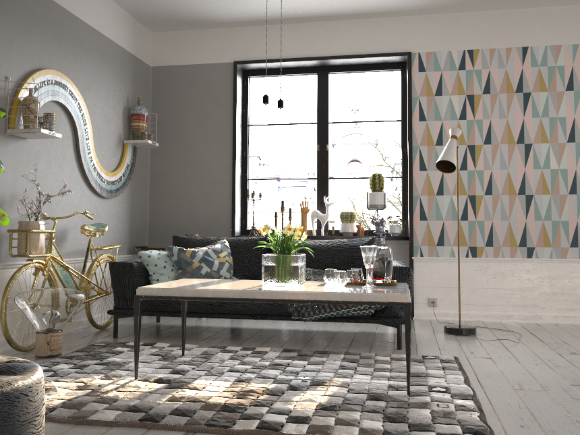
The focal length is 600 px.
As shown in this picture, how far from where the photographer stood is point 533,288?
5.62m

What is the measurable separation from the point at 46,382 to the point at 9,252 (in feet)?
3.84

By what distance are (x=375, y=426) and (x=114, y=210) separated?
12.7ft

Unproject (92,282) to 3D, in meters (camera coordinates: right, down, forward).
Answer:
(-1.58, 0.52, 4.81)

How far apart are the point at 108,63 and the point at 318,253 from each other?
105 inches

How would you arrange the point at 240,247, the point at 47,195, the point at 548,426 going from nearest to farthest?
the point at 548,426 → the point at 47,195 → the point at 240,247

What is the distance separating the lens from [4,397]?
1.77m

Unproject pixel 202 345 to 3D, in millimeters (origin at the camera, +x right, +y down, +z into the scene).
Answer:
(-628, 918, 4324)

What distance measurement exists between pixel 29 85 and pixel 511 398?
3.72m

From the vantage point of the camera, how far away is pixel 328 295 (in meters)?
3.02

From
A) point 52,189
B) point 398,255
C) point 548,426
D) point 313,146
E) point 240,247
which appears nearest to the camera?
point 548,426

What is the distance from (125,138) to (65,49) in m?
1.23

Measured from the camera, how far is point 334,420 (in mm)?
2519

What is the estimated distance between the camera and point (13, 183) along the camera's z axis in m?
4.17

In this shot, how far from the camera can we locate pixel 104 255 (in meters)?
5.02

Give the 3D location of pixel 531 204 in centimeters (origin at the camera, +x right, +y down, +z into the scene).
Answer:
(228, -13, 565)

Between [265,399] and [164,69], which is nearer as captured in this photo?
[265,399]

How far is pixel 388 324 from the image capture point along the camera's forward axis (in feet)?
13.9

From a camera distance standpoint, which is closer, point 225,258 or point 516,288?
point 225,258

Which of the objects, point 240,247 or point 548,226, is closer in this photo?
point 240,247

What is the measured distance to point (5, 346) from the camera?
4093mm

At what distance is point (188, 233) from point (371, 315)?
101 inches

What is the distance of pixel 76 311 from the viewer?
5.00m
